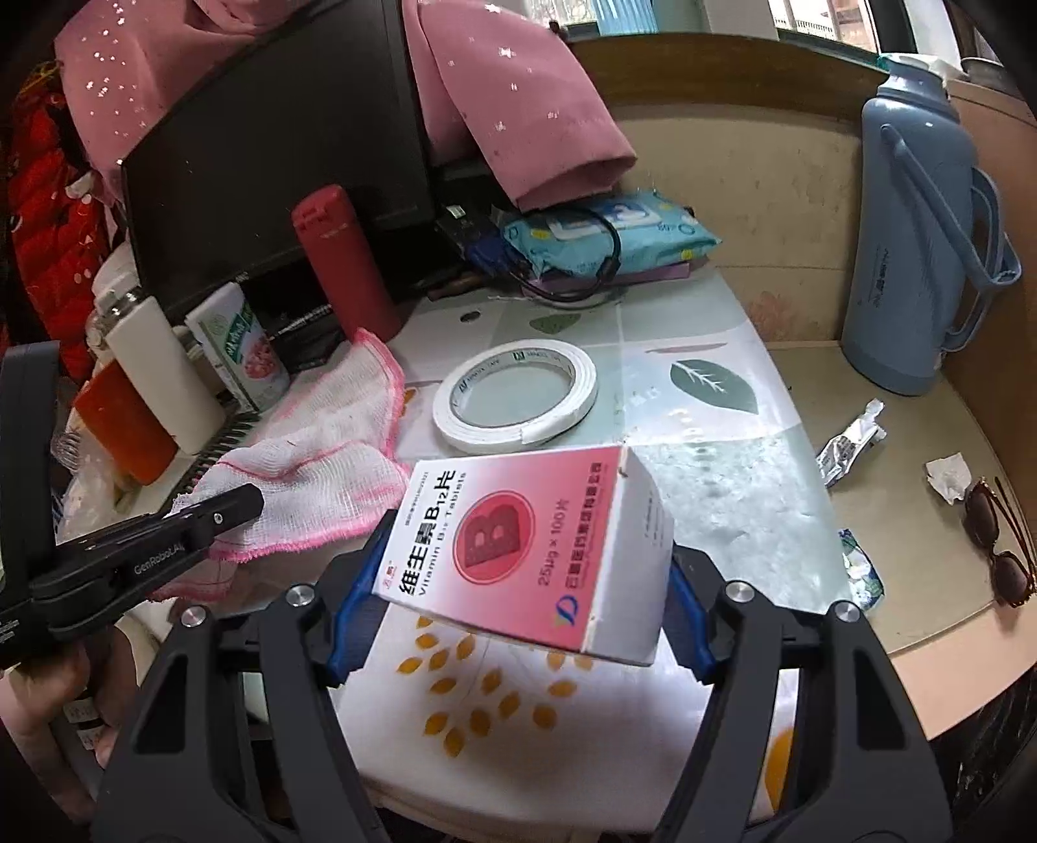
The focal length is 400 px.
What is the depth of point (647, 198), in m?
0.33
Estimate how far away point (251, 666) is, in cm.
5.8
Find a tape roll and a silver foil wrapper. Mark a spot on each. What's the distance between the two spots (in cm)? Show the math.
Tape roll: at (545, 352), depth ~ 26.6 cm
Silver foil wrapper: at (862, 434), depth ~ 26.1 cm
Difference across the image ~ 29.8 cm
Depth difference = 26.6 - 26.1 = 0.5 cm
Straight-line distance = sqrt(difference across the image**2 + depth difference**2) = sqrt(29.8**2 + 0.5**2) = 29.8 cm
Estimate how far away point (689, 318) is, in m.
0.27
